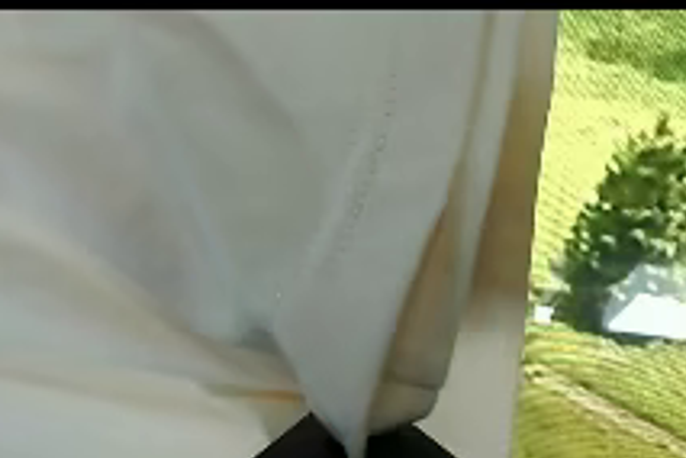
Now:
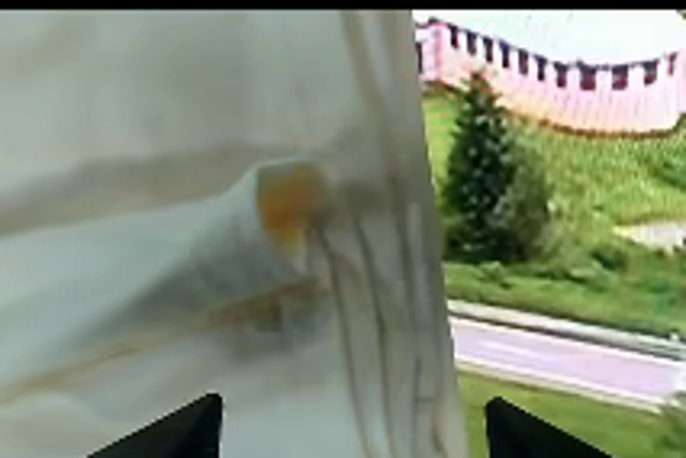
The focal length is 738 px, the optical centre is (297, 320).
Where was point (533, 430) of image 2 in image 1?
on the gripper
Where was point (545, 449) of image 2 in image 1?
on the gripper
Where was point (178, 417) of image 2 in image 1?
on the gripper
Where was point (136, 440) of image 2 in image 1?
on the gripper
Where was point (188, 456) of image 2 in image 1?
on the gripper
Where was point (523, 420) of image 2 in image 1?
on the gripper
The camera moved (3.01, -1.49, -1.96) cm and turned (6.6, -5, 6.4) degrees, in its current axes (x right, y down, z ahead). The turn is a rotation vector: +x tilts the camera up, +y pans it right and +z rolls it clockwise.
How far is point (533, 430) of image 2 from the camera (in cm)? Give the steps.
Same point in image 1: it moves with the camera, so can't triangulate
Depth: about 15.2 cm
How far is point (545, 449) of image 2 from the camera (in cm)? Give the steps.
Same point in image 1: it moves with the camera, so can't triangulate
Depth: about 14.3 cm
